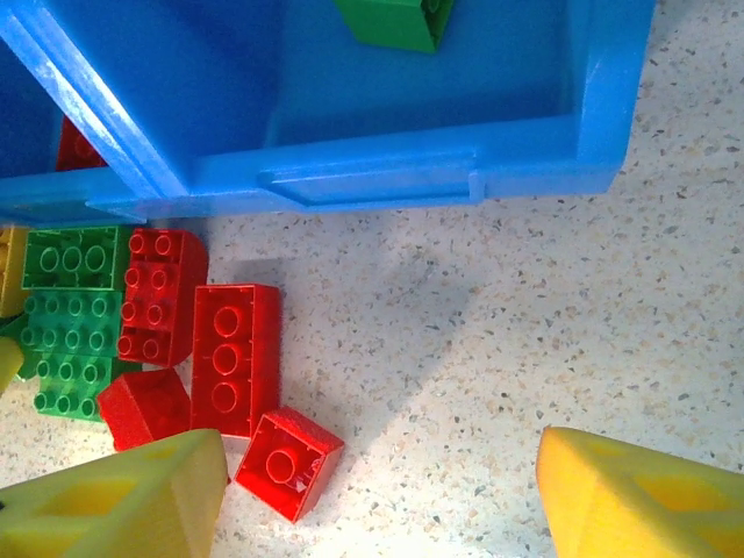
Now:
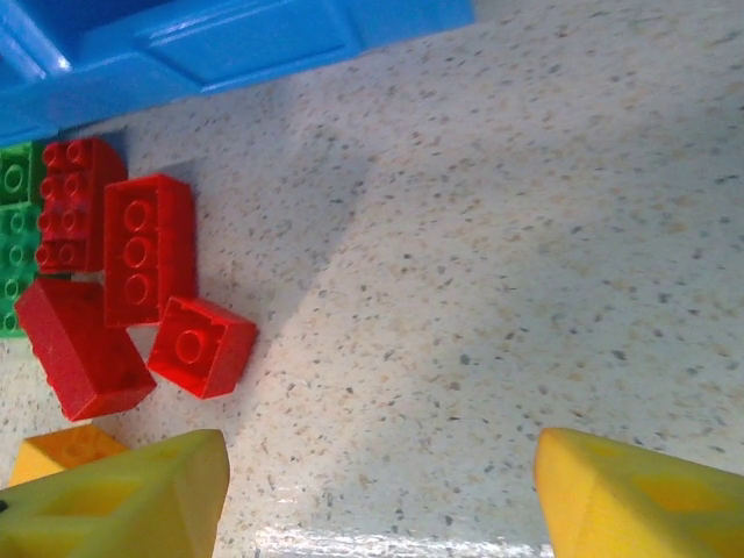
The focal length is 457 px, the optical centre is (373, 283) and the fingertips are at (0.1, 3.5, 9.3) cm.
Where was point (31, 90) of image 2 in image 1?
[142, 202]
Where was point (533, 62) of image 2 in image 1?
[649, 219]
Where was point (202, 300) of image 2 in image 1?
[287, 409]
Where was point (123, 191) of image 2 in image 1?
[215, 294]
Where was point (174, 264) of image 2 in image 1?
[264, 374]
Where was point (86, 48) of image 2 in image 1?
[204, 174]
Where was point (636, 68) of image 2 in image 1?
out of view
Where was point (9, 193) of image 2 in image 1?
[90, 273]
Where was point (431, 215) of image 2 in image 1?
[533, 358]
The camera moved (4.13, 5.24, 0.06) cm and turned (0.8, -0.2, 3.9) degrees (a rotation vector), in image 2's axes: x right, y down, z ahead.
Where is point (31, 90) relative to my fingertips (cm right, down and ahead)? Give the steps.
Same point in image 1: (142, 202)
Lens distortion: small
With the camera's turn undone = (142, 202) rotated by (-0.8, 0.2, -3.9) degrees = (140, 224)
Parallax in y = 224 − 90 = 134 px
Pixels from centre = 224 − 283 = -59 px
Depth = (focal length × move down − pixels from centre × move ahead) / parallax = (457 × 5.24 − (-59) × 0.06) / 134 = (2394.68 − (-3.54)) / 134 = 2398.22 / 134 = 17.9 cm
Right of the camera ≈ -13.6 cm
Down from the camera ≈ -7.7 cm
From the fingertips = (right, down, depth) − fingertips = (-13.6, -7.7, 17.9) − (0.1, 3.5, 9.3) = (-13.7, -11.2, 8.6) cm
Would closing now pinch that exact spot? no
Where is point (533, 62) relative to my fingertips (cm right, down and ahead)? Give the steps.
Same point in image 1: (649, 219)
Lens distortion: small
With the camera's turn undone = (649, 219) rotated by (-0.8, 0.2, -3.9) degrees = (646, 207)
Parallax in y = 207 − 62 = 145 px
Pixels from centre = 207 − 283 = -76 px
Depth = (focal length × move down − pixels from centre × move ahead) / parallax = (457 × 5.24 − (-76) × 0.06) / 145 = (2394.68 − (-4.56)) / 145 = 2399.24 / 145 = 16.5 cm
Right of the camera = (x − centre x) × depth / focal length = (533 − 373) × 16.5 / 457 = 5.8 cm
Down from the camera = (y − centre y) × depth / focal length = (62 − 283) × 16.5 / 457 = -8.0 cm
From the fingertips = (right, down, depth) − fingertips = (5.8, -8.0, 16.5) − (0.1, 3.5, 9.3) = (5.7, -11.5, 7.2) cm
Would closing now pinch that exact spot? no
